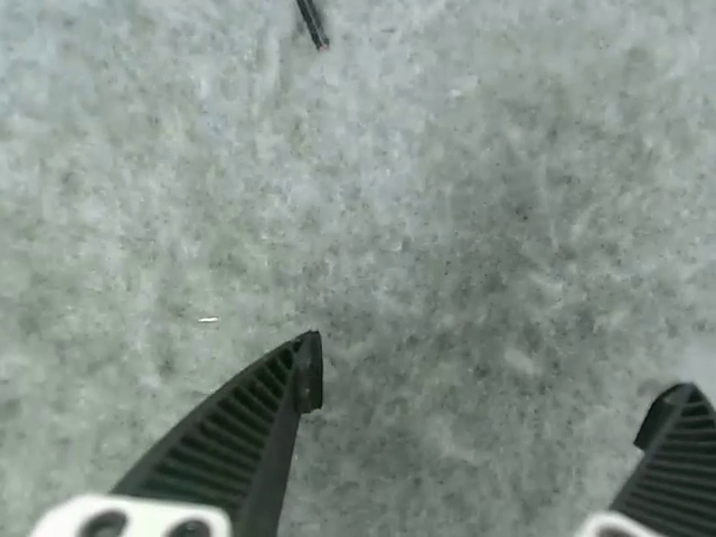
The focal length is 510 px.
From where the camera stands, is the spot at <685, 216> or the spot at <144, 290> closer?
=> the spot at <144, 290>
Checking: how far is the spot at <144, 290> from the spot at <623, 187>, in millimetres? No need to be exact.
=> 138mm
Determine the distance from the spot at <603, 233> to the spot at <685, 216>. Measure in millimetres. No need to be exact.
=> 26mm
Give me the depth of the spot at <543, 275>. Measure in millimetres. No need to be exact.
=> 145mm
